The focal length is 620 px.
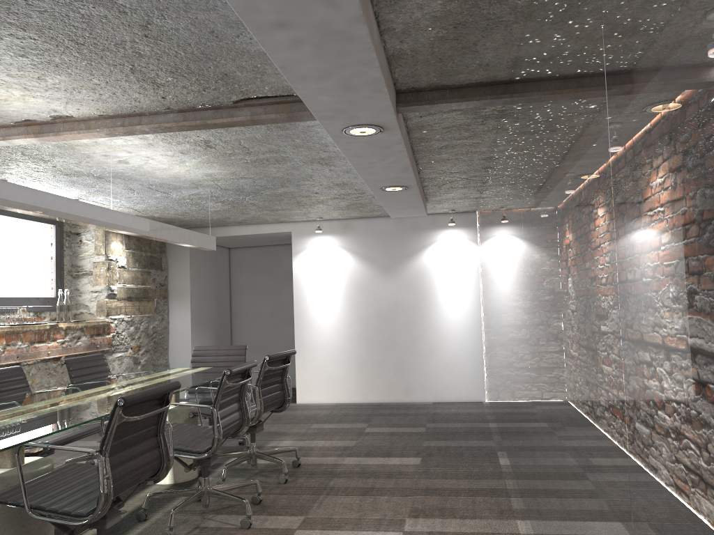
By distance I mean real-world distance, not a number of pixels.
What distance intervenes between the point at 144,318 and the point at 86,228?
1230 millimetres

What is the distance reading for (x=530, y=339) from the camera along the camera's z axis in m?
2.51

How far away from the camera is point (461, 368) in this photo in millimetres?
6980

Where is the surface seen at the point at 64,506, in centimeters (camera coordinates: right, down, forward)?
(-109, 89, 230)

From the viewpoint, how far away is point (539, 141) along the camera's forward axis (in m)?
2.04

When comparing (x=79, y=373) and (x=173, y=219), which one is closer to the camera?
(x=79, y=373)

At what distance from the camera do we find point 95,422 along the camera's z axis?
164 inches

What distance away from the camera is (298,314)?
731 cm

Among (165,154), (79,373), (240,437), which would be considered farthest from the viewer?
(240,437)

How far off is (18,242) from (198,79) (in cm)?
374

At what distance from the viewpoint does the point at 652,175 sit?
92 centimetres

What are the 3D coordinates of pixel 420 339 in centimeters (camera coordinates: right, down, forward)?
(73, 82, 707)

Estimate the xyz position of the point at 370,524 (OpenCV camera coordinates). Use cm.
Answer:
(7, 133, 320)

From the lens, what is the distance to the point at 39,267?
5.82 meters

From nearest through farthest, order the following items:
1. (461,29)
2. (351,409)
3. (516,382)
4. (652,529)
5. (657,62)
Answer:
(657,62) < (652,529) < (461,29) < (516,382) < (351,409)

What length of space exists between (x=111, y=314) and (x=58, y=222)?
104cm

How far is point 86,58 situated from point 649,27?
7.21 feet

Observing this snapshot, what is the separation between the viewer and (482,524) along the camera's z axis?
10.3 feet

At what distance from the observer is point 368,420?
19.9 ft

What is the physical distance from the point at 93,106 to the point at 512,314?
92.6 inches

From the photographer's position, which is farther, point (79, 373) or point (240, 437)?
point (240, 437)

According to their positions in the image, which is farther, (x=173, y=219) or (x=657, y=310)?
(x=173, y=219)

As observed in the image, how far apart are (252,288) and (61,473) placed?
622cm
